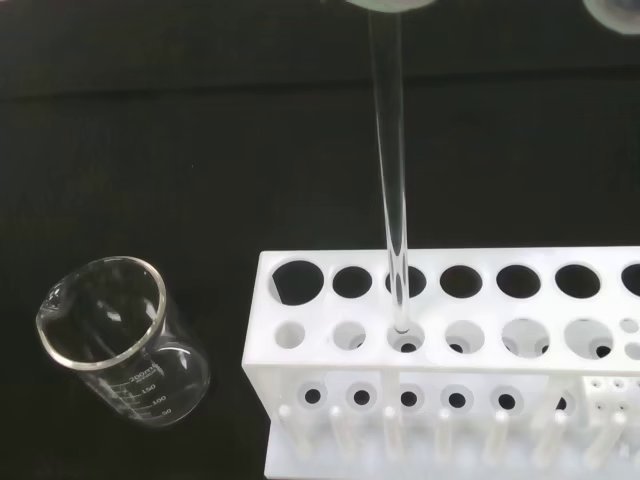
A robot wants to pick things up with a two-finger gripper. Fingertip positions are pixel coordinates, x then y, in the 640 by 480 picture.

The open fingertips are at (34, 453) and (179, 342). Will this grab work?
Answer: No

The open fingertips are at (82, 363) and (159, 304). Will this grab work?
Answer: No

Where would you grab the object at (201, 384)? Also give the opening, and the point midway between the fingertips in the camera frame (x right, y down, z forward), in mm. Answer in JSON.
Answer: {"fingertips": [[52, 387], [185, 284]], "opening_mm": 90, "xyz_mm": [-115, 53, 351]}

